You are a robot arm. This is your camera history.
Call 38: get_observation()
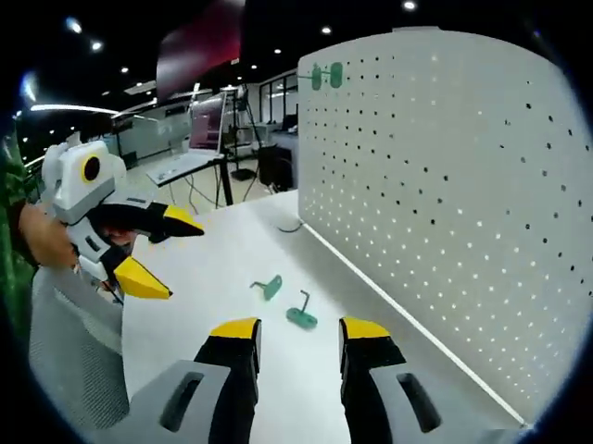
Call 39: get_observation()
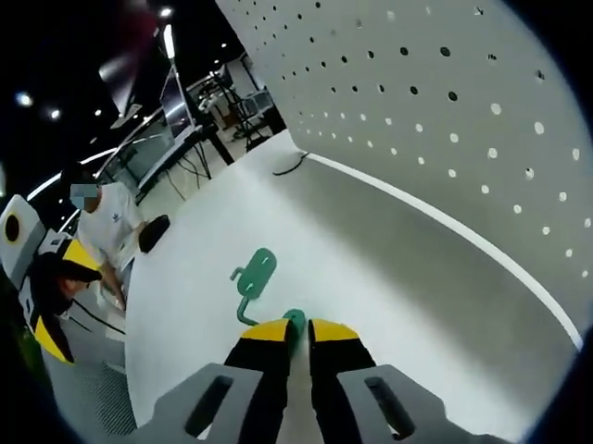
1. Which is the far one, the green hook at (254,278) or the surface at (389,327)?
The green hook at (254,278) is more distant.
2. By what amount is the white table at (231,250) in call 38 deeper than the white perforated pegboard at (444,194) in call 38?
My estimate is 21.8 centimeters.
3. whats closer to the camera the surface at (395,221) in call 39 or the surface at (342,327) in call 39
The surface at (342,327) in call 39 is closer to the camera.
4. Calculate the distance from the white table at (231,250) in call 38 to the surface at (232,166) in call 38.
Best guess: 377.6 centimeters.
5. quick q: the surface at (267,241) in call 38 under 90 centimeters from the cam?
Yes
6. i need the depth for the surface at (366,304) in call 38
Roughly 26.8 centimeters from the viewpoint.
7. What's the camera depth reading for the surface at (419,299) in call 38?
The camera is 21.4 centimeters from the surface at (419,299) in call 38.
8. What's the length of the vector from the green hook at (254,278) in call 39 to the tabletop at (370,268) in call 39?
Roughly 9.1 centimeters in a straight line.
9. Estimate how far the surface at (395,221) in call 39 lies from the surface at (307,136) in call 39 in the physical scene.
Straight line: 16.3 centimeters.
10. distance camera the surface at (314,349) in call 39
Depth: 7.4 centimeters.
